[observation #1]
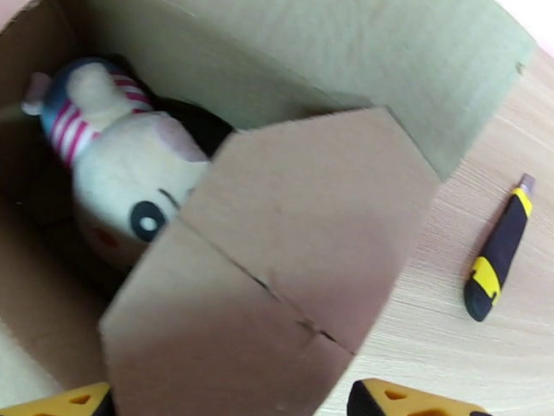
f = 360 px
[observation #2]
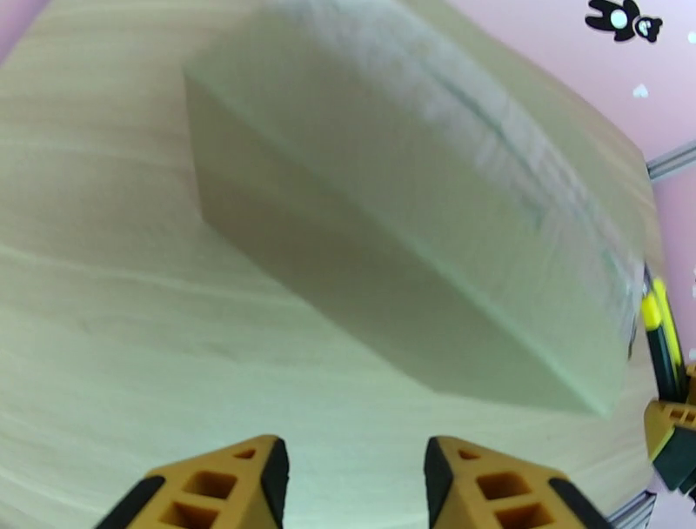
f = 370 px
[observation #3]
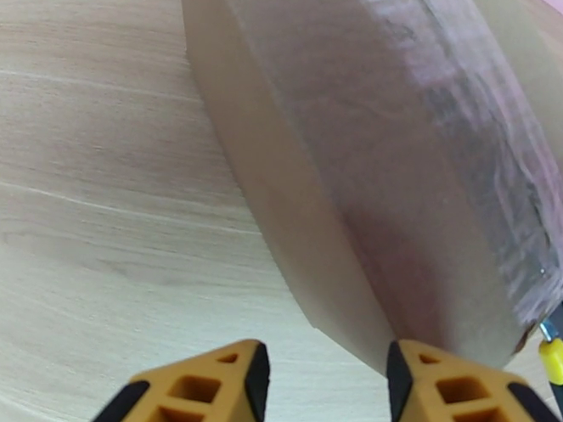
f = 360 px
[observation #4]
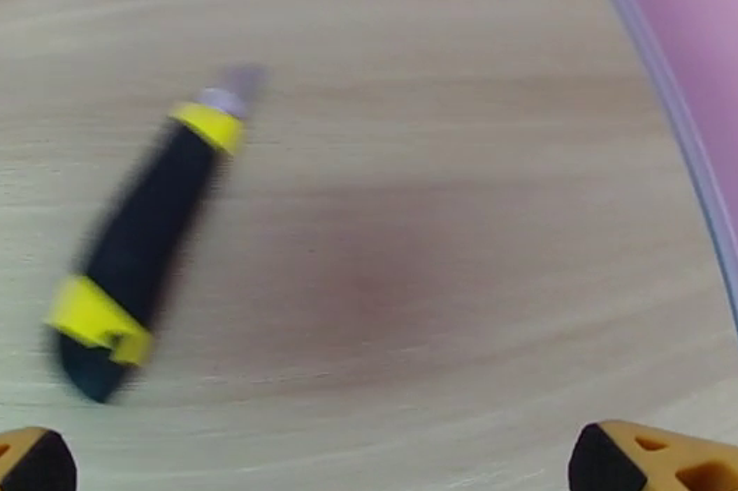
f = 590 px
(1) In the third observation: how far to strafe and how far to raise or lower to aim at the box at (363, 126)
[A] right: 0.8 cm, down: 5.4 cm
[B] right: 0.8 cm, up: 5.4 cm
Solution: [B]
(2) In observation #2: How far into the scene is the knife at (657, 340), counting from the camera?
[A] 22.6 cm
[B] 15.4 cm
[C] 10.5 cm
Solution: [B]
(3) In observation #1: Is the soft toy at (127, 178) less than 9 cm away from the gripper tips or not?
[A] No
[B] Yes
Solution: [A]
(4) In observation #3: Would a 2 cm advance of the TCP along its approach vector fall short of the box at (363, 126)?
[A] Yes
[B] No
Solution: [A]
